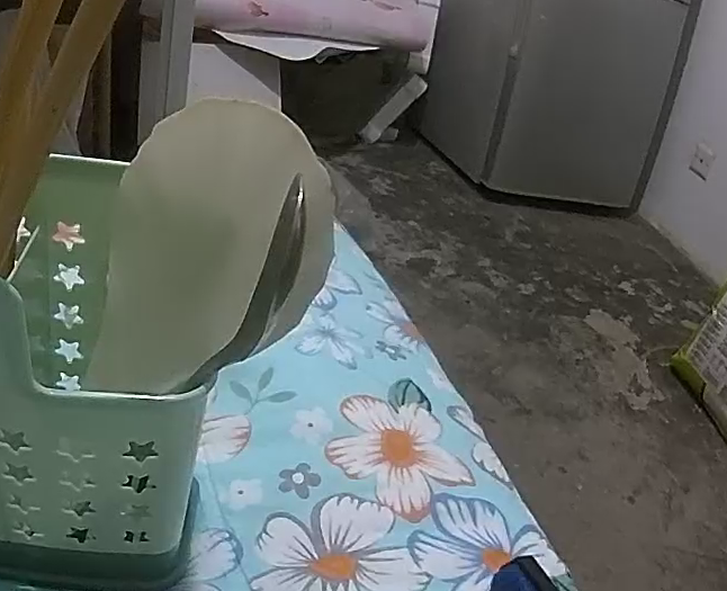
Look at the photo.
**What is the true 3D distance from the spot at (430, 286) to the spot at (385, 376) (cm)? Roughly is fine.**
Roughly 118 centimeters.

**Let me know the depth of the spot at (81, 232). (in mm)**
Roughly 204 millimeters.

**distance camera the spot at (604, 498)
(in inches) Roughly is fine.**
Roughly 43 inches.

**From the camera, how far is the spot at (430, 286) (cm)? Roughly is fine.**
Roughly 152 centimeters.

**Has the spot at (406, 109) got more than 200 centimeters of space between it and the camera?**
Yes.

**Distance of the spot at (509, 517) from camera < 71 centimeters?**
Yes.

